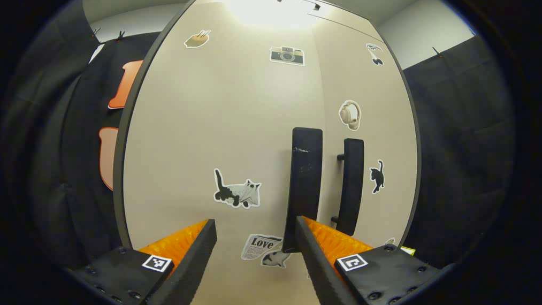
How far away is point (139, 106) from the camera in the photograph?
0.546 ft

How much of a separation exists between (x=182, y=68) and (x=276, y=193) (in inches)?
8.89

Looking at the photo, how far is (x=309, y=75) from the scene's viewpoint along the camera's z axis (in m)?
0.22

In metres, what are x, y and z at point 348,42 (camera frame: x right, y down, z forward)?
(0.167, -0.250, 0.255)

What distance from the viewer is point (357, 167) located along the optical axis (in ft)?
0.61

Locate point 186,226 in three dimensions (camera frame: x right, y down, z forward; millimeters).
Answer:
(-98, 103, 169)

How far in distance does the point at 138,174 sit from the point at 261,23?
334 mm

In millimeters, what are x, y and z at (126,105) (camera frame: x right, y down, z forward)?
(-194, -69, 161)

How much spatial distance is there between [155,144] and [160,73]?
11.8 cm

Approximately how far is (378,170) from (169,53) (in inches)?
15.11

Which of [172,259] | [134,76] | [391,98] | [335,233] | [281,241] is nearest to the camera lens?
[172,259]

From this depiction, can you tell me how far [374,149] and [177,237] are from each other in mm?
275

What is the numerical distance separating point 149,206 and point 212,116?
0.15 metres

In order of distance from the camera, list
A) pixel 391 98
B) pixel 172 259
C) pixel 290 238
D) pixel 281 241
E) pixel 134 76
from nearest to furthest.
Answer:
pixel 172 259 < pixel 290 238 < pixel 281 241 < pixel 391 98 < pixel 134 76

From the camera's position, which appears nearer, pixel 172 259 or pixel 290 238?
pixel 172 259

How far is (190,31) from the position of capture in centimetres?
19.3

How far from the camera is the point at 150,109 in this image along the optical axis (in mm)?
171

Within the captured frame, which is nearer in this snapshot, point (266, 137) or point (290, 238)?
point (290, 238)

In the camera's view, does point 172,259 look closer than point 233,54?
Yes

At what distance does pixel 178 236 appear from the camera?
0.10m

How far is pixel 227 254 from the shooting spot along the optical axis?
178 millimetres

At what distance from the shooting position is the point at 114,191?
147mm

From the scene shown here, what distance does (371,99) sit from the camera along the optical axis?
0.793ft
